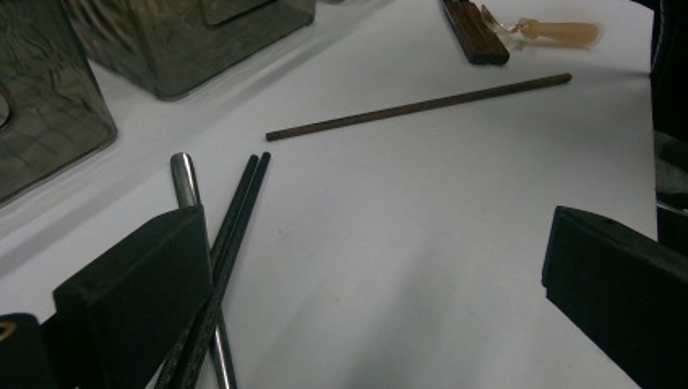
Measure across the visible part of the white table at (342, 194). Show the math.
Physical size ≈ 32.6 cm
Edges: (26, 194), (653, 194)
Apparent size = 653 - 26 = 627 px
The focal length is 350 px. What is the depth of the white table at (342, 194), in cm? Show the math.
Distance = focal length × physical size / apparent size = 350 × 32.6 / 627 = 18.2 cm
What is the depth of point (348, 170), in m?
0.19
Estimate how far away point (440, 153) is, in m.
0.20
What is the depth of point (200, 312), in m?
0.13
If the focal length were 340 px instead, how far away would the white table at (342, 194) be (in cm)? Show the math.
Distance = focal length × physical size / apparent size = 340 × 32.6 / 627 = 17.7 cm
